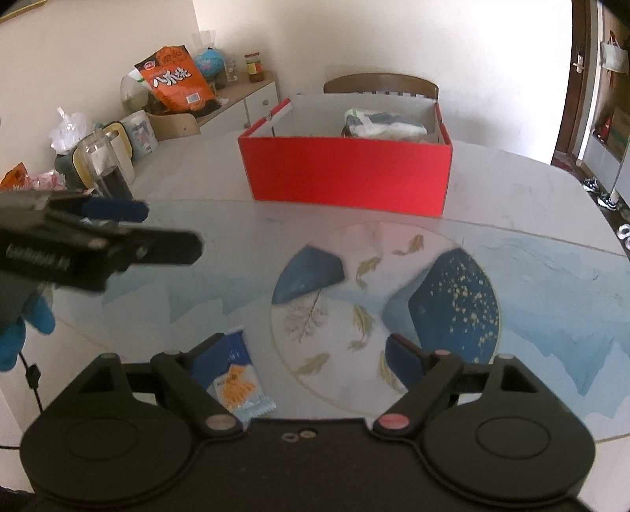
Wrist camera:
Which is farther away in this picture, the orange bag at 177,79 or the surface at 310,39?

The surface at 310,39.

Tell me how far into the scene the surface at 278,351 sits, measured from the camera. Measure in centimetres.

Approximately 26.5 cm.

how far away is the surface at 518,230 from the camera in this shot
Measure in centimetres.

Approximately 33.3 cm.

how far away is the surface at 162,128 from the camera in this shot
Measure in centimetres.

Approximately 72.6 cm.

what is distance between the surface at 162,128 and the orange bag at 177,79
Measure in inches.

Approximately 6.3 in.

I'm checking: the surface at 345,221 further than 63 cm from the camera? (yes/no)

No.

